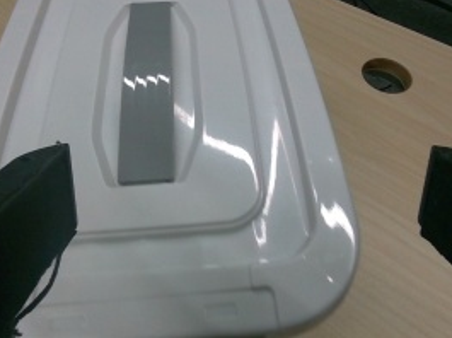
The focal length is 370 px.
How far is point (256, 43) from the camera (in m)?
0.215
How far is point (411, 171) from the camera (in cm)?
31.0
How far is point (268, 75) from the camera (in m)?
0.201
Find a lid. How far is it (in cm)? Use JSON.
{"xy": [57, 57], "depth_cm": 21.4}
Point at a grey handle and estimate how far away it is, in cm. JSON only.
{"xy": [145, 91], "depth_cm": 19.5}
